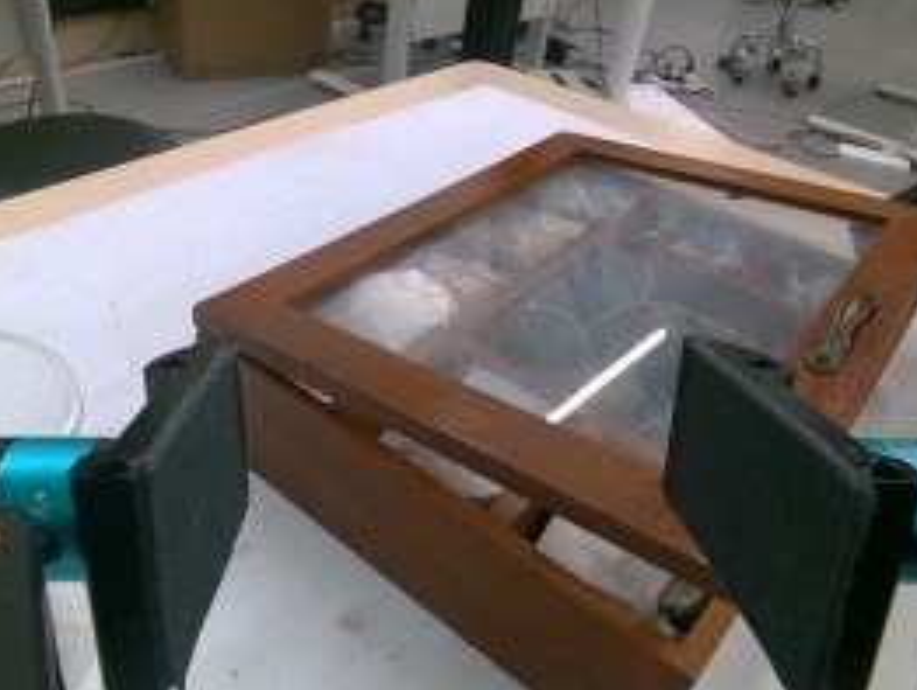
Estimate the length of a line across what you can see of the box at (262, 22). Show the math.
Physical span ≈ 57.3 cm
Endpoints: (162, 22), (327, 22)
Apparent span = 327 - 162 = 165 px
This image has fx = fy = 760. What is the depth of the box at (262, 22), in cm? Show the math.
Depth = focal length · physical span / apparent span = 760 · 57.3 / 165 = 263.9 cm
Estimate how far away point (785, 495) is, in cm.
8.2
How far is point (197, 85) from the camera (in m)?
2.57
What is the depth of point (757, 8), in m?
3.75
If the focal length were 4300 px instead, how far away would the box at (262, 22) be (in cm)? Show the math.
Depth = focal length · physical span / apparent span = 4300 · 57.3 / 165 = 1493.3 cm
